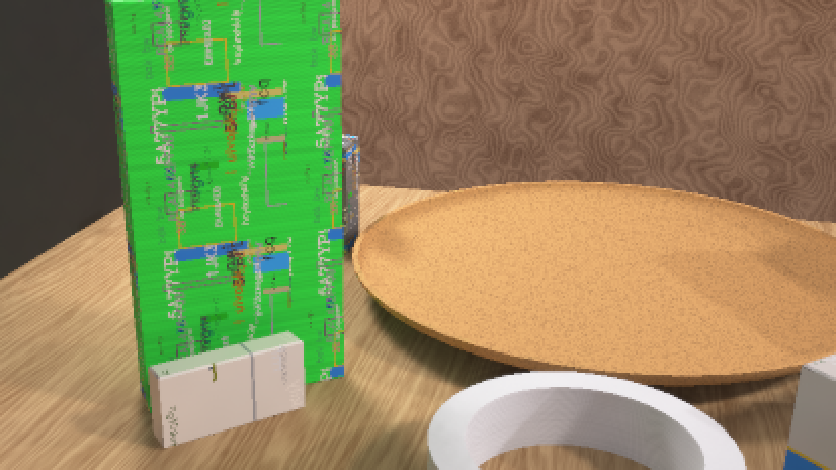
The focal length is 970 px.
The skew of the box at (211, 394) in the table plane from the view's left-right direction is 34°.
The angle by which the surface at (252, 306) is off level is 90°.
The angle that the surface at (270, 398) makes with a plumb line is 0°.
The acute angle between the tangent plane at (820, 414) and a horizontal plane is 90°.
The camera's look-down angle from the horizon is 20°.
